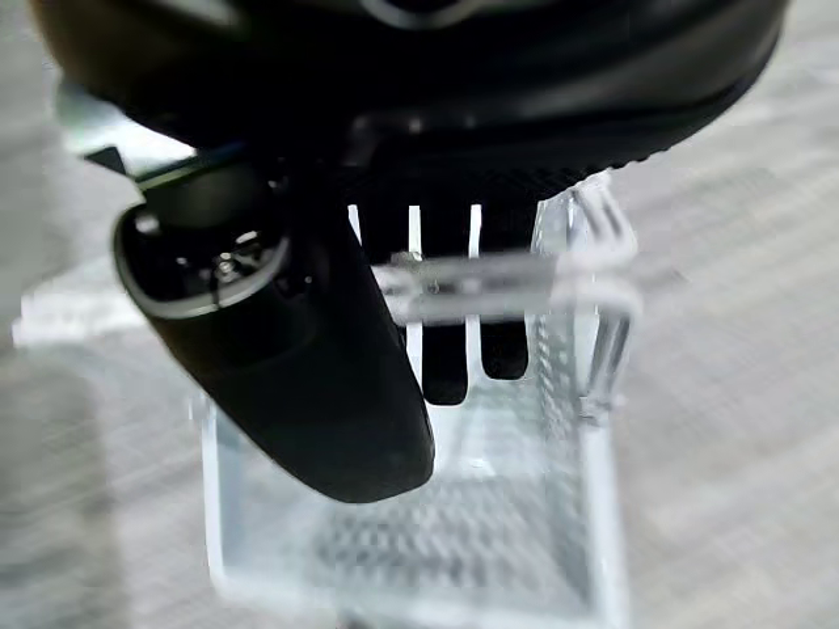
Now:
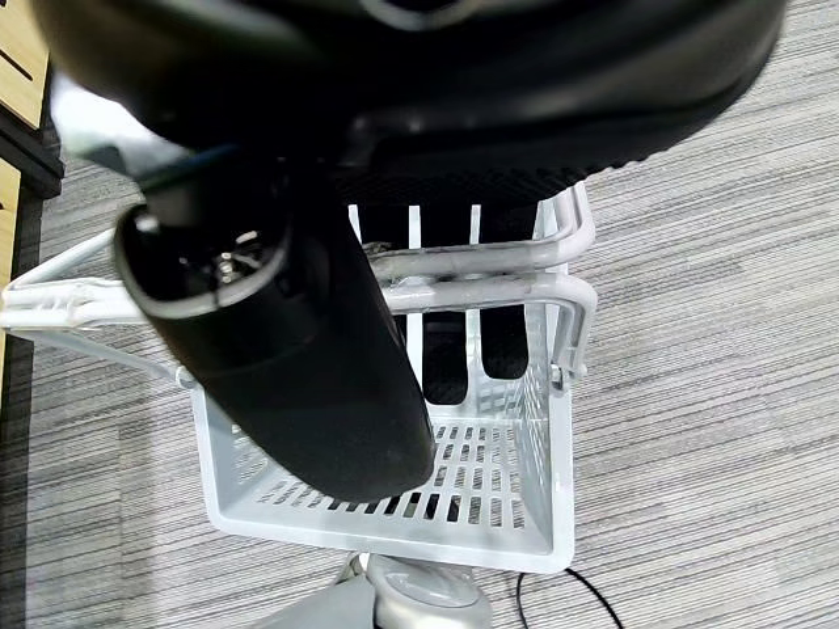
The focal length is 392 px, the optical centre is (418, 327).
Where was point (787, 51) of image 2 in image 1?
hidden
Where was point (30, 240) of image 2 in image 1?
out of view
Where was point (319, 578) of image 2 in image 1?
out of view
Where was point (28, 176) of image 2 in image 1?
out of view
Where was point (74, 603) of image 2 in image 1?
out of view
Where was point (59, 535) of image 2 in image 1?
out of view
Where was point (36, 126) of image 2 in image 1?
out of view
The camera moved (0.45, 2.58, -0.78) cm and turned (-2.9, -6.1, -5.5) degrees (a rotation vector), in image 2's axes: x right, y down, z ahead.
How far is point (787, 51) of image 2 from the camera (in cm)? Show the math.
In image 1: hidden, so can't triangulate
Depth: about 76.8 cm
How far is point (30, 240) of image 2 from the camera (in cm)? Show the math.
In image 1: out of view, so can't triangulate
Depth: about 79.3 cm
